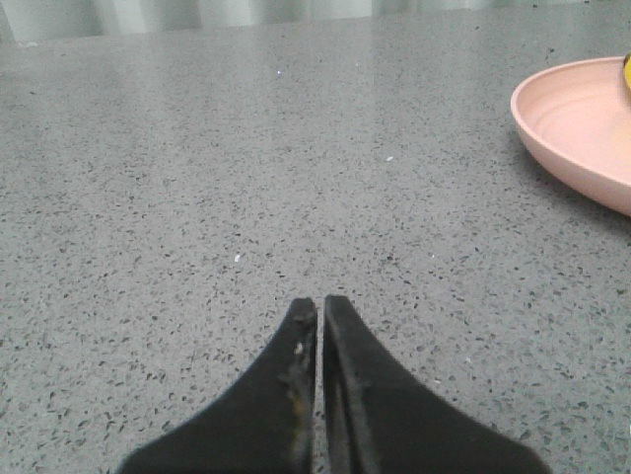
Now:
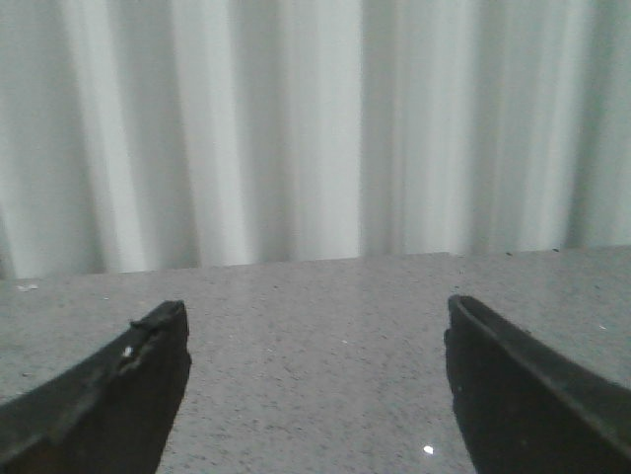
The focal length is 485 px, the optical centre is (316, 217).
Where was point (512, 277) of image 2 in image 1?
[536, 20]
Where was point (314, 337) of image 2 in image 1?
[321, 61]
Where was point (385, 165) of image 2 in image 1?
out of view
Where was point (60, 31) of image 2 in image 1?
out of view
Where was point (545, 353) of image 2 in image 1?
on the gripper
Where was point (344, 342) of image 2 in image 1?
[353, 63]
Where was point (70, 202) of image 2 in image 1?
out of view
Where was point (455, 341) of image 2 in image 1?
on the gripper
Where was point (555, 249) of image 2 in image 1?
[586, 1]
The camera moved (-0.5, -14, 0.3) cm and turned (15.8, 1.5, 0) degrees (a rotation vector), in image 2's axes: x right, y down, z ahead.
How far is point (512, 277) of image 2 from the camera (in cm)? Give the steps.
In image 1: (536, 20)
Lens distortion: small
With the camera's turn undone = (536, 20) rotated by (-15.8, -1.5, 0) degrees = (507, 165)
Disparity in y = 165 - 277 = -112 px
Pixels from centre = 165 - 217 = -52 px
Depth = (focal length × move down - pixels from centre × move ahead) / disparity = (485 × (-14) - (-52) × 0.3) / (-112) = (-6790 - (-15.6)) / (-112) = -6774.4 / (-112) = 60.5 cm
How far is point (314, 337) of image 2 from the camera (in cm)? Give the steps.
In image 1: (321, 61)
Lens distortion: small
With the camera's turn undone = (321, 61) rotated by (-15.8, -1.5, 0) degrees = (308, 200)
Disparity in y = 200 - 337 = -137 px
Pixels from centre = 200 - 217 = -17 px
Depth = (focal length × move down - pixels from centre × move ahead) / disparity = (485 × (-14) - (-17) × 0.3) / (-137) = (-6790 - (-5.1)) / (-137) = -6784.9 / (-137) = 49.5 cm
